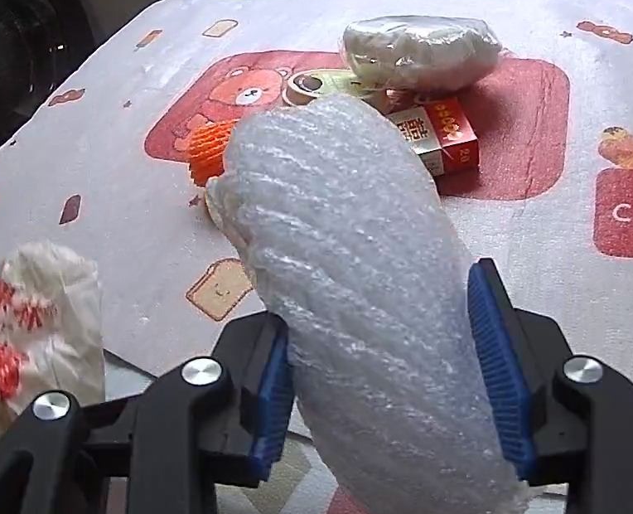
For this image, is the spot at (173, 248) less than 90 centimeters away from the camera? yes
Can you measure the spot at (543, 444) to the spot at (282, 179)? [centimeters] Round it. 7 centimeters
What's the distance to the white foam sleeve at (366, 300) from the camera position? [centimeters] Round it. 10 centimeters
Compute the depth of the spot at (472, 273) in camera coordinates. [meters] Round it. 0.11 meters
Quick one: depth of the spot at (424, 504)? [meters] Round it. 0.09 meters
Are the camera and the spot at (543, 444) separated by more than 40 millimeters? yes
